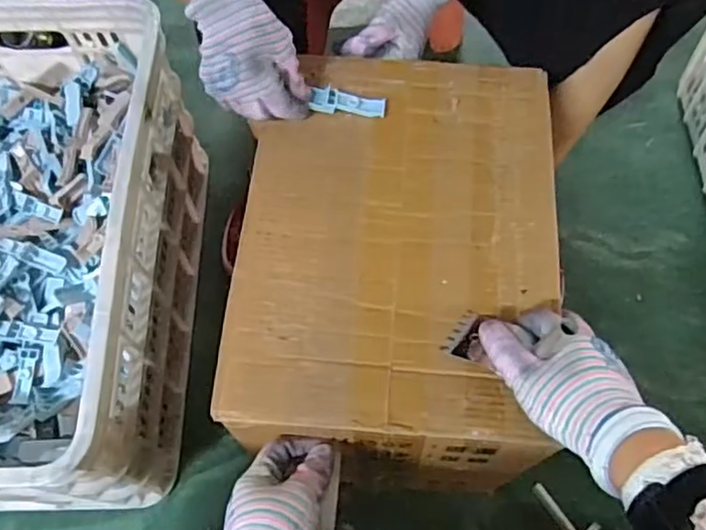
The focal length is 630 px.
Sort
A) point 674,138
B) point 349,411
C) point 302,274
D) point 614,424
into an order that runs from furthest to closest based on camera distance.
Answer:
1. point 674,138
2. point 302,274
3. point 349,411
4. point 614,424

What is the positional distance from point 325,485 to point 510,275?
0.245m

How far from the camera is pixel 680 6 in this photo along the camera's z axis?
68.5 centimetres

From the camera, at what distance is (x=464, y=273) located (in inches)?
22.54

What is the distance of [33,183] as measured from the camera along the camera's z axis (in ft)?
2.691

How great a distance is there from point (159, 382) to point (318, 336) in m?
0.297

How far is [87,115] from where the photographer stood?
804mm

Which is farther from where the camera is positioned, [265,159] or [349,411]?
[265,159]

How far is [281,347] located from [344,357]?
5.4 cm

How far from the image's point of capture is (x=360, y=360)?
20.95 inches

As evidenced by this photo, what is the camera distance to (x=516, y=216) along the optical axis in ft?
1.973

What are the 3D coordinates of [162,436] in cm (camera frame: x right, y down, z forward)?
(-24.2, 21.8, 80.7)

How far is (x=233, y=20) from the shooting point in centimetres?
56.9

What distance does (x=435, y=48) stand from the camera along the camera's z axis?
1.118 m

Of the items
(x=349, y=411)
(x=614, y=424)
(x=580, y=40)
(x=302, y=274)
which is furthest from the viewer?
(x=580, y=40)

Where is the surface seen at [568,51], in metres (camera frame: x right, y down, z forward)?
(0.263, -0.261, 0.774)

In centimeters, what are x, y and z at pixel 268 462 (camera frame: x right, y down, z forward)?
(-6.7, 15.7, 50.3)

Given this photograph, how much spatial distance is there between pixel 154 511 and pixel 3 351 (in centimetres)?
27.1

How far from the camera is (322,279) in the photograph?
1.851 ft

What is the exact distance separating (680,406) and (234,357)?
66.5cm

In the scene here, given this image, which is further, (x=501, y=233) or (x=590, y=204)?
(x=590, y=204)

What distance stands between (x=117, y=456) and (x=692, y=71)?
1051 millimetres

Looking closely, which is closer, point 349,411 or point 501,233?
point 349,411
